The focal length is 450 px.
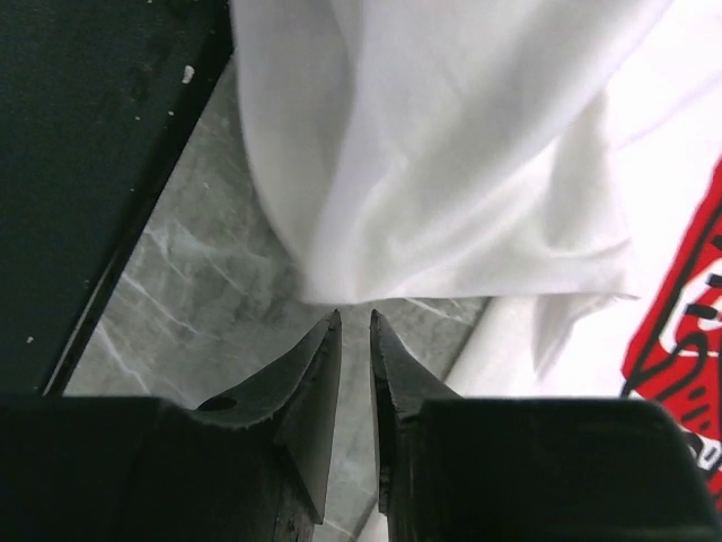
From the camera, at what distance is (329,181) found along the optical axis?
0.161 m

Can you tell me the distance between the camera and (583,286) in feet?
0.546

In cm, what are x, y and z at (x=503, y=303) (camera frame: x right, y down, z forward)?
(5.9, 1.5, 19.4)

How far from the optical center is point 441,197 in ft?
0.533

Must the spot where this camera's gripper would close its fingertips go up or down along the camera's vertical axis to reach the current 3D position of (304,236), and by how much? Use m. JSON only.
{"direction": "up", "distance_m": 0.030}

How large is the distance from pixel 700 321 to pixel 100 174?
0.908 ft

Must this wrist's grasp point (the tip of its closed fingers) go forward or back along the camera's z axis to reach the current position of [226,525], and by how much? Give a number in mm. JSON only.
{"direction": "back", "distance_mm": 100}

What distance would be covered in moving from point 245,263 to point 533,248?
10.9 cm

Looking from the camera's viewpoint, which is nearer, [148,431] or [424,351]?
[148,431]

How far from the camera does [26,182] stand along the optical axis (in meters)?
0.138

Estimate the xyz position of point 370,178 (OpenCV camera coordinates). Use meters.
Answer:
(0.000, -0.032, 0.159)

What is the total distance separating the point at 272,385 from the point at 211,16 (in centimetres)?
12.0

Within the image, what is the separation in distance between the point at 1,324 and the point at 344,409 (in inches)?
5.04

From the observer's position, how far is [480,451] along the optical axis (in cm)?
3.2

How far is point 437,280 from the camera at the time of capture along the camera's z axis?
175 millimetres

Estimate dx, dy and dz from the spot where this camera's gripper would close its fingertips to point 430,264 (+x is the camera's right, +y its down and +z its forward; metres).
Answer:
(0.028, -0.020, 0.022)

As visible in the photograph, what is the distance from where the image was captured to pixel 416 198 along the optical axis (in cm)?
16.3

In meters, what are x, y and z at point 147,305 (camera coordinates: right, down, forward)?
(-0.081, 0.013, 0.160)

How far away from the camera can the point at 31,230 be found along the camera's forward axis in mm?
142

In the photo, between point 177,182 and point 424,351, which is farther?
point 424,351

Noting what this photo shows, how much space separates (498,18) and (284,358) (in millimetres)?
135

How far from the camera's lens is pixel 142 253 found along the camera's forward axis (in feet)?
0.507

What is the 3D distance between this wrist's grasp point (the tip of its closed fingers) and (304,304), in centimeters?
3.2

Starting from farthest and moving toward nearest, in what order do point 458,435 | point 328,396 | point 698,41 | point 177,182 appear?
point 698,41, point 177,182, point 328,396, point 458,435

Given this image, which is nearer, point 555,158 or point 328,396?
point 328,396

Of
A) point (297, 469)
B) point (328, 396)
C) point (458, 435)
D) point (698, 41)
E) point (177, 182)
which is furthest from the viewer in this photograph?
point (698, 41)

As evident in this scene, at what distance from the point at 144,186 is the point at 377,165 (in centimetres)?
8.0
